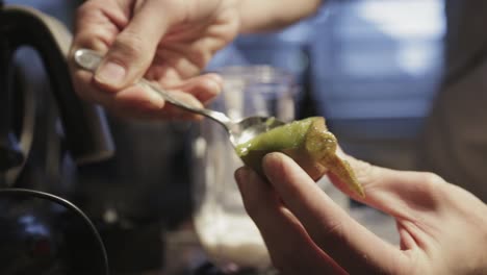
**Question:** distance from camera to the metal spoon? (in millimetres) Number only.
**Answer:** 540

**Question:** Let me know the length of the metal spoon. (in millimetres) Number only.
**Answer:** 126

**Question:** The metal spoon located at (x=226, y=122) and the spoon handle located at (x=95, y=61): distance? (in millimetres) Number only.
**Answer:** 93

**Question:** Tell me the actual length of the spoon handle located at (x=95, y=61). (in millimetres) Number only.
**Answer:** 106

